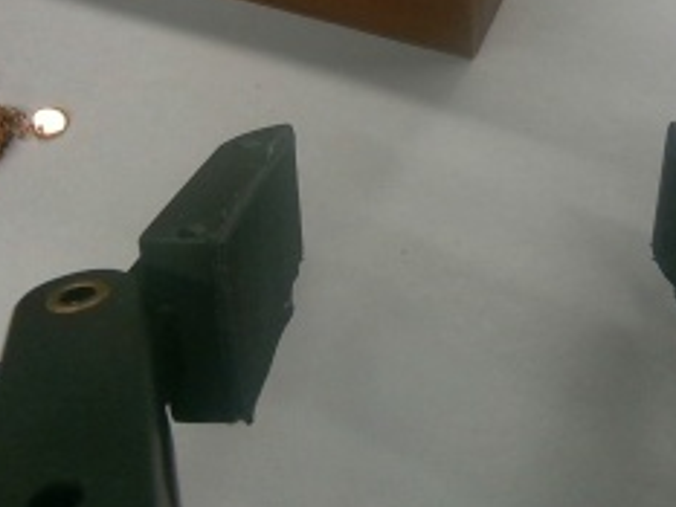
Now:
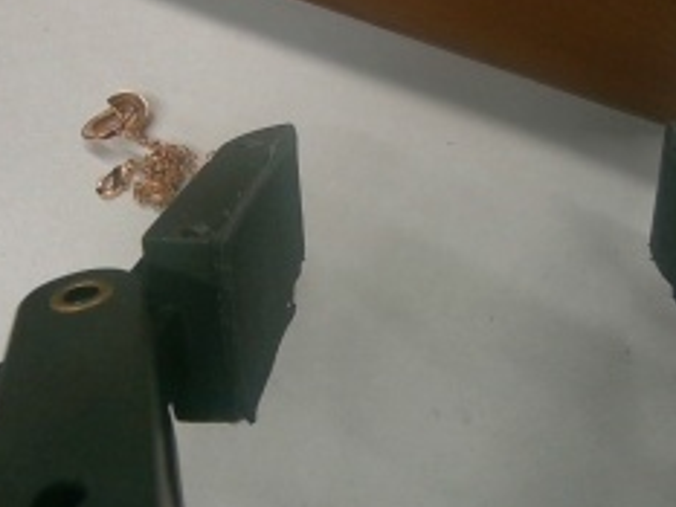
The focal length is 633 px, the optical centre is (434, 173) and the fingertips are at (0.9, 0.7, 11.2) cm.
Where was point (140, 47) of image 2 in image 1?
out of view
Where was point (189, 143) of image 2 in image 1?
[20, 105]
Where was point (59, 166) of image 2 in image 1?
out of view
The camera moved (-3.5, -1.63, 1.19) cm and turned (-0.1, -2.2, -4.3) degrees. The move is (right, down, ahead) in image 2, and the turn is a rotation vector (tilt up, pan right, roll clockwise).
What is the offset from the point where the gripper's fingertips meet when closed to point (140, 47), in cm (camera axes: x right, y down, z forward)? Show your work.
Same point in image 1: out of view, so can't triangulate
Depth by eye ≈ 14.7 cm
Right of the camera = (x - centre x) × depth / focal length = (140 - 434) × 14.7 / 633 = -6.8 cm
Down from the camera = (y - centre y) × depth / focal length = (47 - 173) × 14.7 / 633 = -2.9 cm
Offset = (right, down, depth) - fingertips = (-6.8, -2.9, 14.7) - (0.9, 0.7, 11.2) = (-7.7, -3.6, 3.5) cm
Would closing now pinch that exact spot? no
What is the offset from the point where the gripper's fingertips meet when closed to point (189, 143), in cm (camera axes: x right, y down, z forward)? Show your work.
Same point in image 1: (20, 105)
Lens distortion: small
With the camera's turn undone = (20, 105) rotated by (0.1, 2.2, 4.3) degrees = (60, 76)
Shift in x = 60 - 189 = -129 px
Pixels from centre = 60 - 434 = -374 px
Depth = (focal length × move right - pixels from centre × move ahead) / shift = (633 × (-3.5) - (-374) × 1.19) / (-129) = (-2215.5 - (-445.06)) / (-129) = -1770.44 / (-129) = 13.7 cm
Right of the camera = (x - centre x) × depth / focal length = (189 - 434) × 13.7 / 633 = -5.3 cm
Down from the camera = (y - centre y) × depth / focal length = (143 - 173) × 13.7 / 633 = -0.6 cm
Offset = (right, down, depth) - fingertips = (-5.3, -0.6, 13.7) - (0.9, 0.7, 11.2) = (-6.2, -1.3, 2.5) cm
Would closing now pinch that exact spot? no
